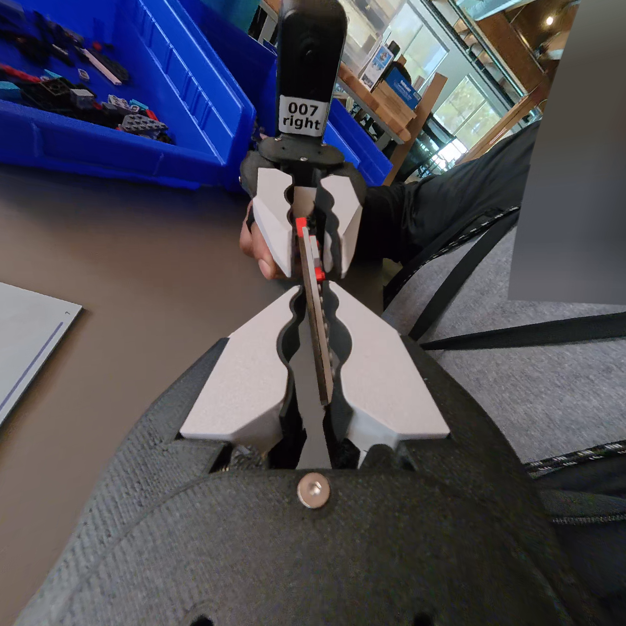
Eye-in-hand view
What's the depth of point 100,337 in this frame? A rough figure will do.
17 centimeters

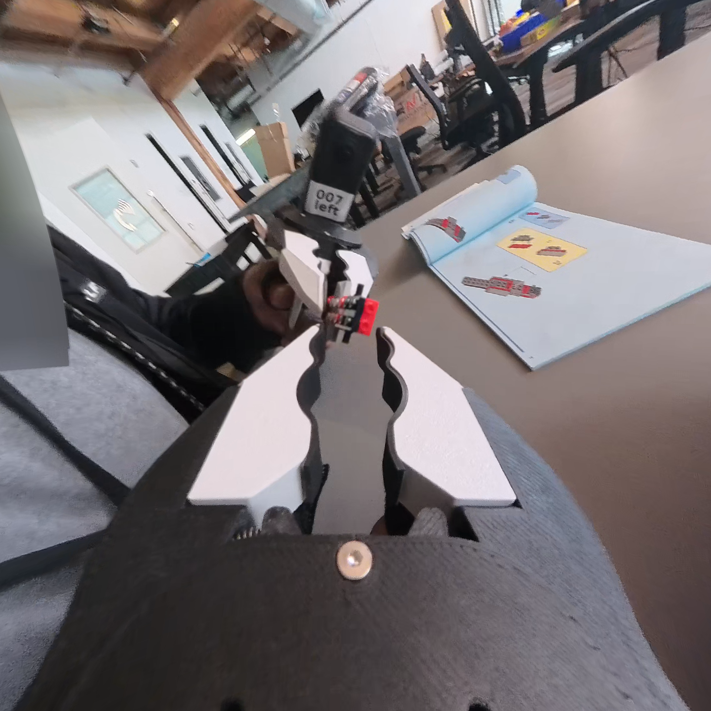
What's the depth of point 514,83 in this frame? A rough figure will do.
376 centimeters

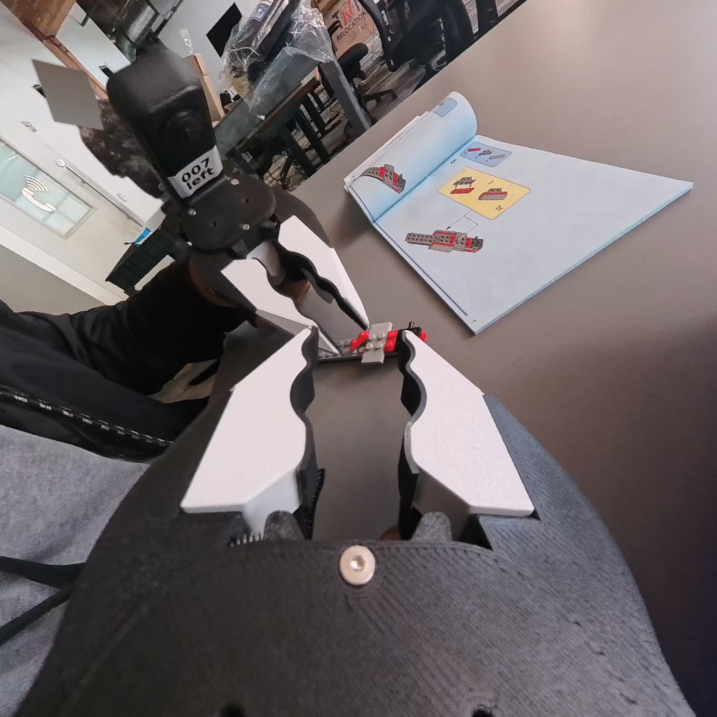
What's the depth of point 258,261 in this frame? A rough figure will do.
22 centimeters

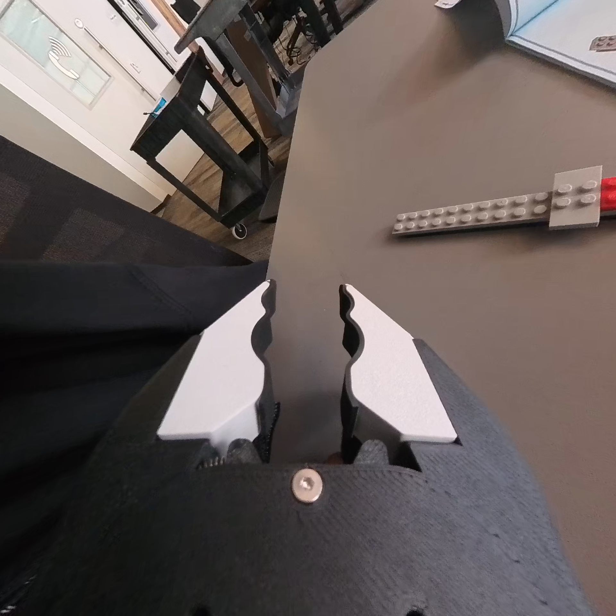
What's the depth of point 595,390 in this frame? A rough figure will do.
10 centimeters

